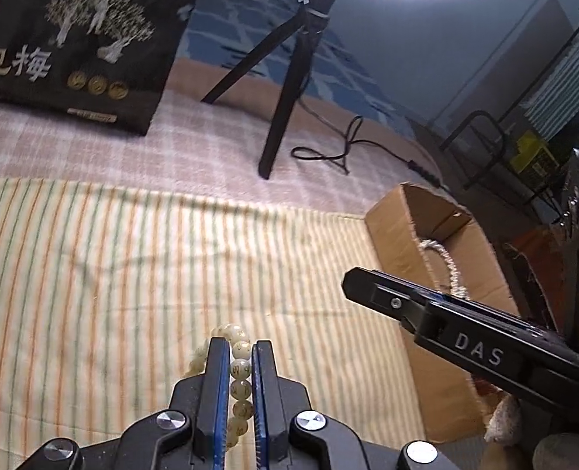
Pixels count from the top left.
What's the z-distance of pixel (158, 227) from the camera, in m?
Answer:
0.258
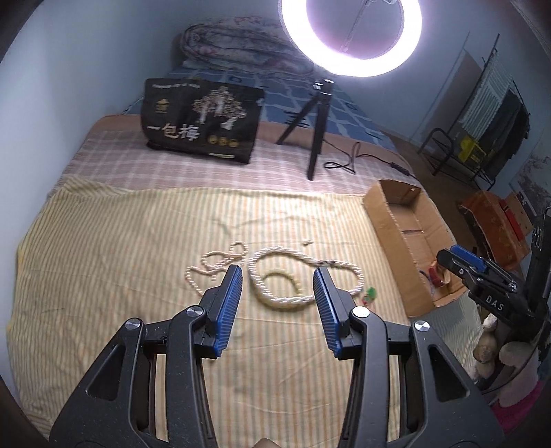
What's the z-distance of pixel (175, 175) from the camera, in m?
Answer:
0.340
